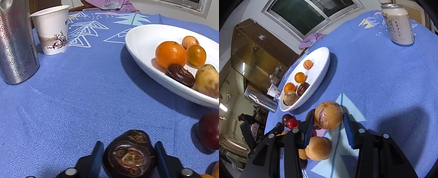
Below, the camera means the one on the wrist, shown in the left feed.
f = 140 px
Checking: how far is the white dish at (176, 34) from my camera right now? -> roughly 28.6 cm
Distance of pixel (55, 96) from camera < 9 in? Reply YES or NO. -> YES
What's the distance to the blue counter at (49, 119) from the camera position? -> roughly 14.4 cm
